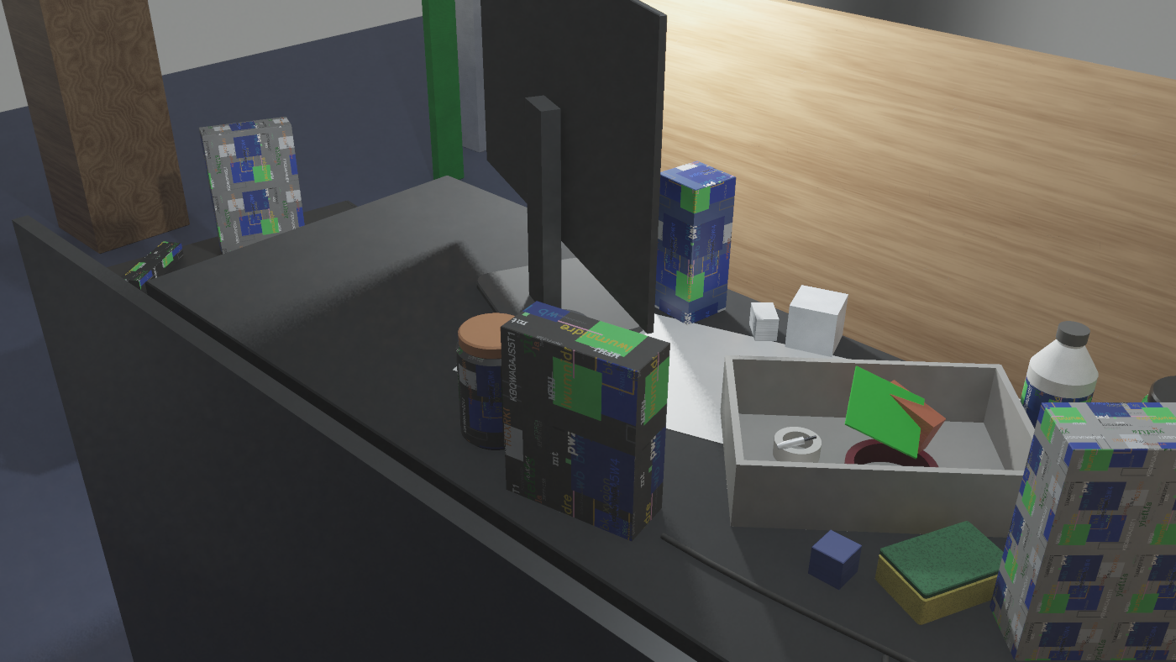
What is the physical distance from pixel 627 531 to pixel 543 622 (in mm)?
236

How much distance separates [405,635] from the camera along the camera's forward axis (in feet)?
3.321

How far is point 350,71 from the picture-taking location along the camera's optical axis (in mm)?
5339

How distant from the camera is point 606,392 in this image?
0.993m

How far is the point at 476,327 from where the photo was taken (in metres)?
1.155

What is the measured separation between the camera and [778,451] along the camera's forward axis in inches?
45.70

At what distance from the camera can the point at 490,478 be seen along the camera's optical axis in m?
1.144

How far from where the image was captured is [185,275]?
1536 millimetres

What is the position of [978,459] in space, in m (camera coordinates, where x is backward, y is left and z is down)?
(-1.173, -0.415, 0.136)

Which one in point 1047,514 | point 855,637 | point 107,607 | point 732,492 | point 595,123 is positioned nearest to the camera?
point 1047,514

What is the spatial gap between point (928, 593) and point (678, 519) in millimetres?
251

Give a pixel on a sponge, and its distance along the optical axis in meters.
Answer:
[940, 571], 0.972 meters

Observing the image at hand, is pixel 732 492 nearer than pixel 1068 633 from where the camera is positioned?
No

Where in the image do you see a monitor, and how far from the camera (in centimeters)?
(578, 151), 127.9 centimeters

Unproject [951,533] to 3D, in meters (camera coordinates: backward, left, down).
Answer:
(-1.016, -0.335, 0.187)

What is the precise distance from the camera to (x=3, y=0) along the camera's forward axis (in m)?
3.366

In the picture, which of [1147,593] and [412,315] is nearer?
[1147,593]

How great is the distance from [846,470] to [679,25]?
1045 mm

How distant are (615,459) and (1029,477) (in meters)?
0.357
